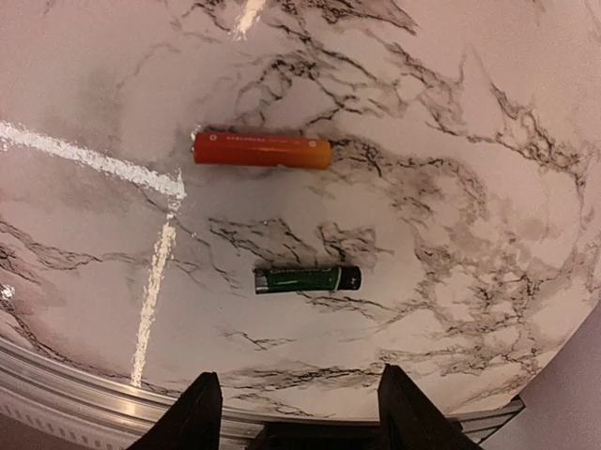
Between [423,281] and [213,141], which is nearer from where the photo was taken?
[213,141]

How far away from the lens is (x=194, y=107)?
0.315 ft

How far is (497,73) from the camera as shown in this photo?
101 millimetres

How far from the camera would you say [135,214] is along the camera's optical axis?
0.110 m

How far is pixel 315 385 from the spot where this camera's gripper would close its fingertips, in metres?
0.089

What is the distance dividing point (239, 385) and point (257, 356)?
28 millimetres

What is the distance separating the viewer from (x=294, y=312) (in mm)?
141

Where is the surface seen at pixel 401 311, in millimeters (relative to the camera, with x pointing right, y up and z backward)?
(54, -44, -151)

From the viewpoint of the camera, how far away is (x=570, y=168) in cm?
12.8

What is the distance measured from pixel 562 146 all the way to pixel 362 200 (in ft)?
0.371

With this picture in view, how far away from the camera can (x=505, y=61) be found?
0.099 m

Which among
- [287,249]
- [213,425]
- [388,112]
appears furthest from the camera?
[287,249]

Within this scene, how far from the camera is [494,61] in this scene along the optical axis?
3.91 inches

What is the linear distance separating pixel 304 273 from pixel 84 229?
0.089 metres

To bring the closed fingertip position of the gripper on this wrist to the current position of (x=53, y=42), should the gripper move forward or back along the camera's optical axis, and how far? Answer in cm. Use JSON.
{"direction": "back", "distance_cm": 1.8}

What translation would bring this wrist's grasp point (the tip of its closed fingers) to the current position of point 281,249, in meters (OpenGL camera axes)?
(-0.007, 0.041, -0.031)

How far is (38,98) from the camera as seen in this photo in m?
0.084

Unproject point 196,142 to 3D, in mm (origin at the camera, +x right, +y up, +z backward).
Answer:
(-29, 24, -93)

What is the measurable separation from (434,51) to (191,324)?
0.491ft

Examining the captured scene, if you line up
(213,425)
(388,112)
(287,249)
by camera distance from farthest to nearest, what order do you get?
1. (287,249)
2. (388,112)
3. (213,425)

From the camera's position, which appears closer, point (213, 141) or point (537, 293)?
point (213, 141)

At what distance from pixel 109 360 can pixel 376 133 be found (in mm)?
169

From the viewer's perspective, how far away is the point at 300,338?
15.0cm

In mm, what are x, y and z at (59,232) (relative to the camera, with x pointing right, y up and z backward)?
(-95, -4, -108)

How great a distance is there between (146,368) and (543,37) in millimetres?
251

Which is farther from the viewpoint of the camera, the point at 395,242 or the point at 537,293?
the point at 537,293

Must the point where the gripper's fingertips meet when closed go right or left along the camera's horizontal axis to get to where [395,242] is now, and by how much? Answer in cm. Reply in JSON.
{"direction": "right", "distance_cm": 4.1}
